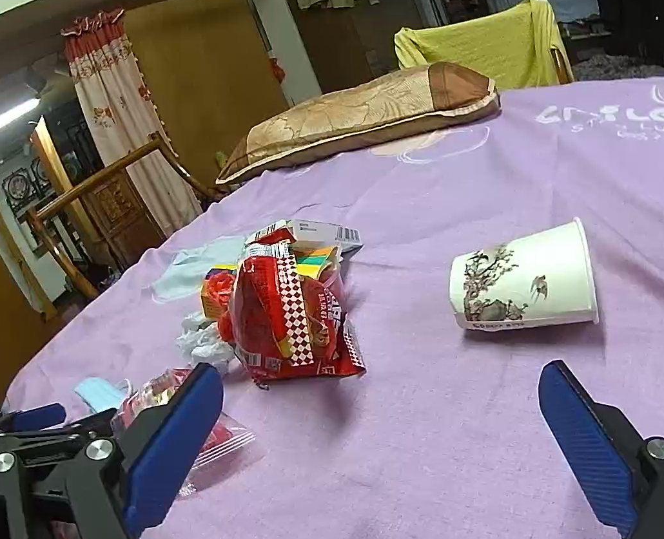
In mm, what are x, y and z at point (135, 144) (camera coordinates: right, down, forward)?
(-1041, -630, 1818)

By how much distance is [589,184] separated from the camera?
304 mm

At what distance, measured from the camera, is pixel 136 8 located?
1.693 metres

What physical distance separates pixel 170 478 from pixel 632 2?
2563mm

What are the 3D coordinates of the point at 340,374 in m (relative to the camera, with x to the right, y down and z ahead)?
(0.005, 0.066, 0.243)

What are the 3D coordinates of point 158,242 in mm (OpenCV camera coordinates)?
(-580, -85, 1229)

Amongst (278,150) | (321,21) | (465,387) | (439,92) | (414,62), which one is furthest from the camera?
(321,21)

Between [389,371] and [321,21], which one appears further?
[321,21]

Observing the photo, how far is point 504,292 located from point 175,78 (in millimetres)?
2334

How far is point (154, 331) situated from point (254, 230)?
208 millimetres

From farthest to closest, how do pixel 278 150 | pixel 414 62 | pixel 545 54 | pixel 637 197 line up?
1. pixel 414 62
2. pixel 545 54
3. pixel 278 150
4. pixel 637 197

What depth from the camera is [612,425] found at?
69mm

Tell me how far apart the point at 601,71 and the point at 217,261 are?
292.6 centimetres

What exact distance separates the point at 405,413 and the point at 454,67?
0.685 m

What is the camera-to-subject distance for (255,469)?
20.3 centimetres

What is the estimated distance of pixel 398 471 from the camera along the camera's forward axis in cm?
17.1

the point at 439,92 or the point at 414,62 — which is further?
the point at 414,62

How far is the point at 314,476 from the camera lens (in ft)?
0.611

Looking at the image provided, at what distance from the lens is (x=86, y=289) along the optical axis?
91.8 centimetres

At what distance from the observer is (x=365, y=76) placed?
2.348 meters

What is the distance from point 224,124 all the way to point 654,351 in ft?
8.172

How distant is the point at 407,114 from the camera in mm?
659

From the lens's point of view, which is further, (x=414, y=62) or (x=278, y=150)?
(x=414, y=62)
